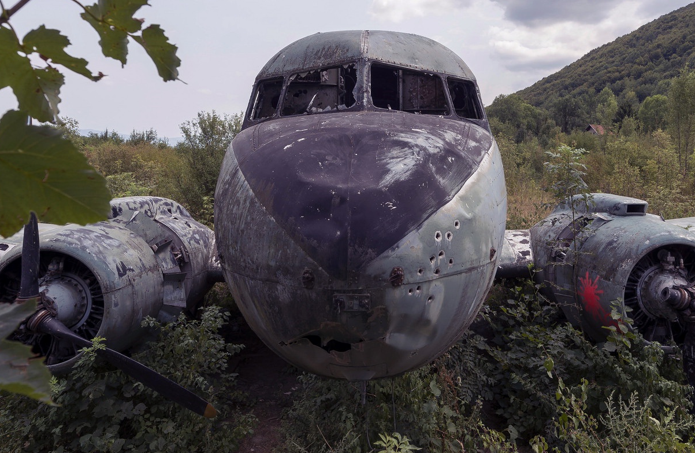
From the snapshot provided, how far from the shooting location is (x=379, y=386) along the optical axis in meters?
4.66

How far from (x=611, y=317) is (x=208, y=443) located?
4.11 metres

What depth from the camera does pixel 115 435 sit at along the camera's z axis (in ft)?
14.2

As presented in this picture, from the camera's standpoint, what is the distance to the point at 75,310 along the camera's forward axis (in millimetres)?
4469

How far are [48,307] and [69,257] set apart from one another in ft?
1.61

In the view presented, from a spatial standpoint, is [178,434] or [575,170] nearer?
[178,434]

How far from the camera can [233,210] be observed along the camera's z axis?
310 centimetres

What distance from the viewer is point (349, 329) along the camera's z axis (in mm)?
2583

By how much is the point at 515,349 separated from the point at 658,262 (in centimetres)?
182

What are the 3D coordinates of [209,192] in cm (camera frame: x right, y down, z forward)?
(-362, -94, 1247)

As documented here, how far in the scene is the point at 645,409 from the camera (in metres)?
3.43

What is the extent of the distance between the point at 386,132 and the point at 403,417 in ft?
9.07

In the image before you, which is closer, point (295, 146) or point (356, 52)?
point (295, 146)

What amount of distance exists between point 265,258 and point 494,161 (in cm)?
204

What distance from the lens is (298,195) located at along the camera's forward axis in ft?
8.77

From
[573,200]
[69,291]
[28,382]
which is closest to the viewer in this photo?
[28,382]

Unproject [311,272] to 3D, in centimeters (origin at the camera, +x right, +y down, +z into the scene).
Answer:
(-19, 24, 255)

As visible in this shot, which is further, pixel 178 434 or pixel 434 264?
pixel 178 434

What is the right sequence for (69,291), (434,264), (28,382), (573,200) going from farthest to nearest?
(573,200) → (69,291) → (434,264) → (28,382)

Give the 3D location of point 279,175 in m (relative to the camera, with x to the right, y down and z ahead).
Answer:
(-0.41, -0.32, 2.85)

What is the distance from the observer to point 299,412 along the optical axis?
16.3 ft

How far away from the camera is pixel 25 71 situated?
3.51 ft

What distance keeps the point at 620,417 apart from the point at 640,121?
37.4 metres
